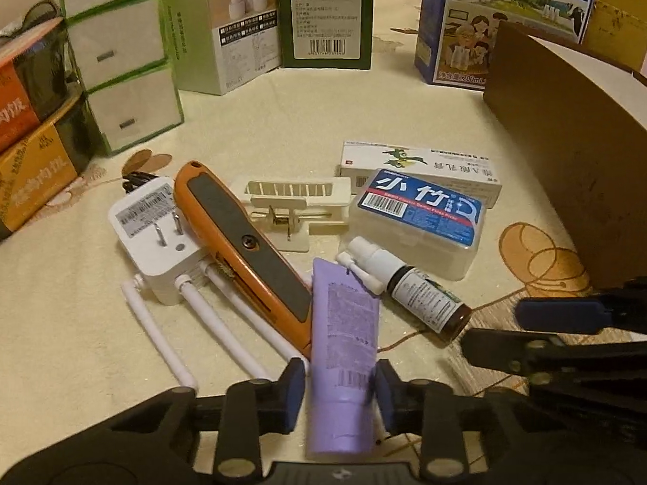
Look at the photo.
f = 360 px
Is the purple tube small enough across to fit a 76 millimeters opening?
yes
